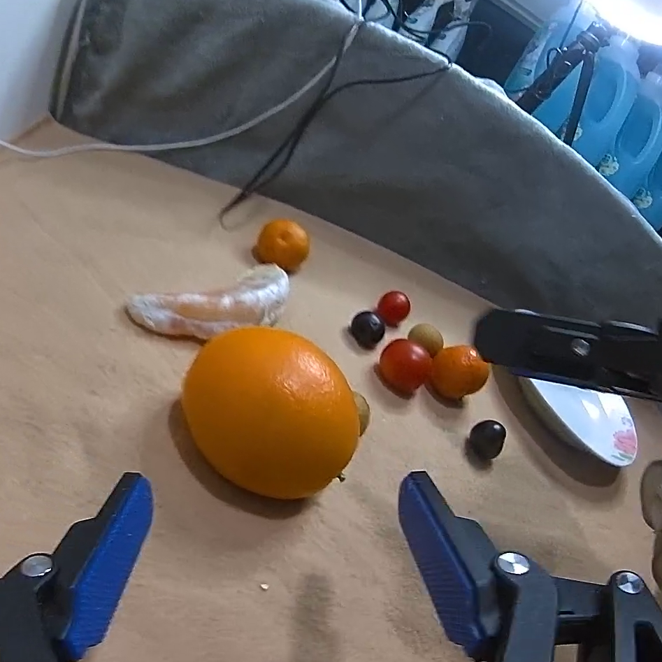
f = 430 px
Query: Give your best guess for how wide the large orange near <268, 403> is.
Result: 2.7 inches
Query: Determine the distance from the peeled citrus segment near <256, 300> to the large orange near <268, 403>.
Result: 3.7 inches
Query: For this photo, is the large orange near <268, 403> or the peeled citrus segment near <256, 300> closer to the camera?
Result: the large orange
